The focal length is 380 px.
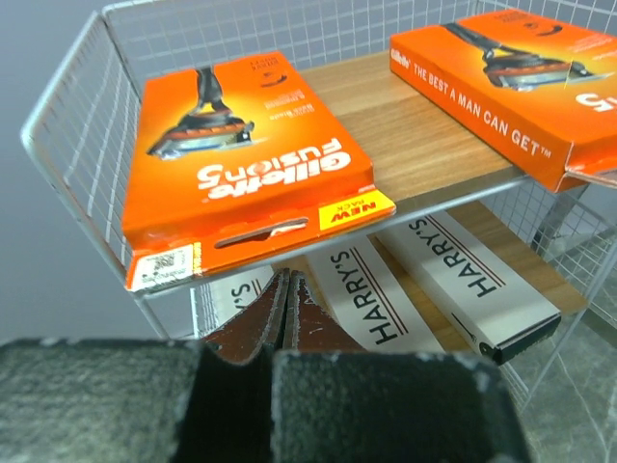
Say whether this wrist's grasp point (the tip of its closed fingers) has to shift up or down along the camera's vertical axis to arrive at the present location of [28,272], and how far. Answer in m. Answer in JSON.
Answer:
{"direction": "down", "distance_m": 0.030}

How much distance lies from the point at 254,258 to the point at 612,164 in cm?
14.4

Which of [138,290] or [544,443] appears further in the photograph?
[544,443]

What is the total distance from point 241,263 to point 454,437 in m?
0.108

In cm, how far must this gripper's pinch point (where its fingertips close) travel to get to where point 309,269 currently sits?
18.1

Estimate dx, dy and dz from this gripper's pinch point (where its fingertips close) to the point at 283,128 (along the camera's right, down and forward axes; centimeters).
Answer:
(-0.5, -6.9, 3.4)

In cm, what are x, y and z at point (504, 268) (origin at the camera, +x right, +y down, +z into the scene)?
(15.4, 2.7, 29.2)

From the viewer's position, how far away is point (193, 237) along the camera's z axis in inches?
5.61

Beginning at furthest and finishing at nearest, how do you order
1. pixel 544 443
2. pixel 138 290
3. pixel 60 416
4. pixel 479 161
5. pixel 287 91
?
pixel 544 443 → pixel 287 91 → pixel 479 161 → pixel 138 290 → pixel 60 416

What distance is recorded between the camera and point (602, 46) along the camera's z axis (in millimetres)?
208

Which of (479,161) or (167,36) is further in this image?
(167,36)

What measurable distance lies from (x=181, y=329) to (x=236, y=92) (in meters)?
0.485

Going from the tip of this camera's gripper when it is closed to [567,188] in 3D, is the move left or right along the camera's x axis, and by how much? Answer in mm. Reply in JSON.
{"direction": "right", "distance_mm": 114}

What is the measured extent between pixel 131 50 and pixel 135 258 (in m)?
0.203

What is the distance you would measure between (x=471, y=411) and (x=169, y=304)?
1.944ft

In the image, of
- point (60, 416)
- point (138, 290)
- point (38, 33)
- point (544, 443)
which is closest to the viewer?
point (60, 416)

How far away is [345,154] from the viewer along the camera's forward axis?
15.7 centimetres

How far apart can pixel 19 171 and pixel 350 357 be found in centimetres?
45.8

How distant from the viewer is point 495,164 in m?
0.180

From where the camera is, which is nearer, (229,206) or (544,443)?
(229,206)

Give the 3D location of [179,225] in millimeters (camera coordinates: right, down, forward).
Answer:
(-47, -3, 140)

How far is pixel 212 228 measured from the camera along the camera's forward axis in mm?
143

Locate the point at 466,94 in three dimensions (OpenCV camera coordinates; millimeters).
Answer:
(85, -75, 200)

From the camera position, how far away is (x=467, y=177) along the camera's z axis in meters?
0.177

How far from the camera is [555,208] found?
1.615ft

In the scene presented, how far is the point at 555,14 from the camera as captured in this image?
258 mm

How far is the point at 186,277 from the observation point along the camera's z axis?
12.7 cm
